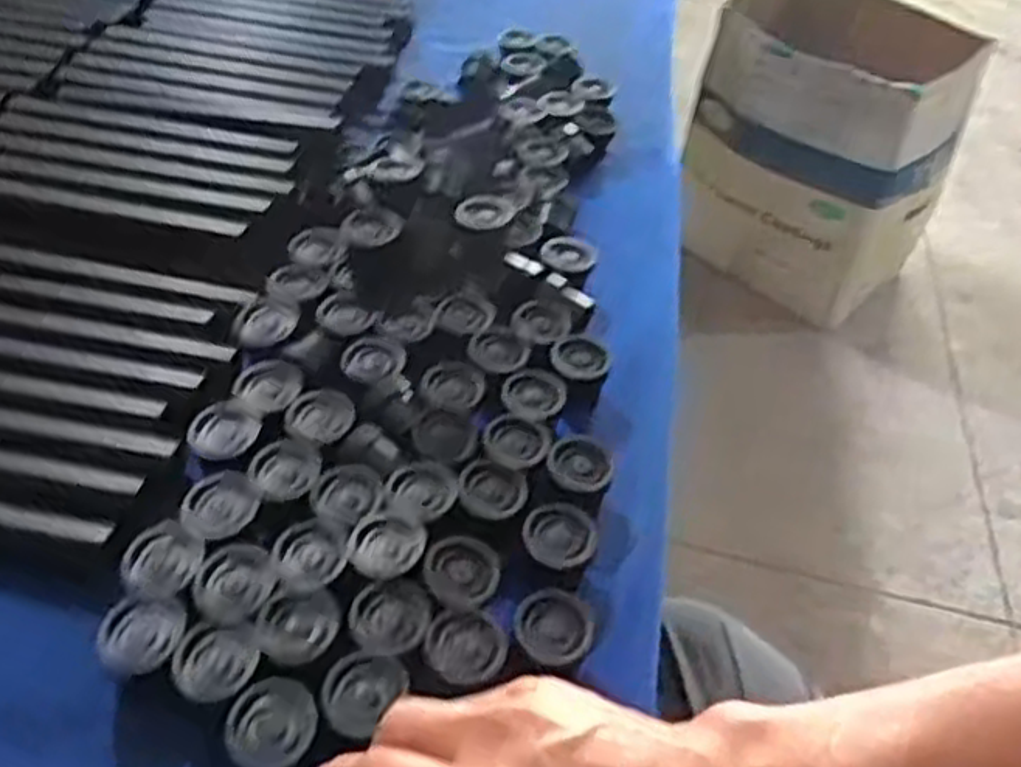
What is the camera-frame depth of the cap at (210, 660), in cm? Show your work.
Edges: (170, 661), (260, 660)
Real size parallel to the image plane ≈ 3.8 cm
Apparent size = √((260 - 170)² + (661 - 660)²) = 90 px
Focal length ≈ 970 px
Depth = focal length · real size / apparent size = 970 · 3.8 / 90 = 41.0 cm
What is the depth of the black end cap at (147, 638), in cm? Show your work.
Edges: (96, 633), (184, 633)
Real size parallel to the image plane ≈ 3.9 cm
Apparent size = 184 - 96 = 88 px
Depth = focal length · real size / apparent size = 970 · 3.9 / 88 = 43.0 cm
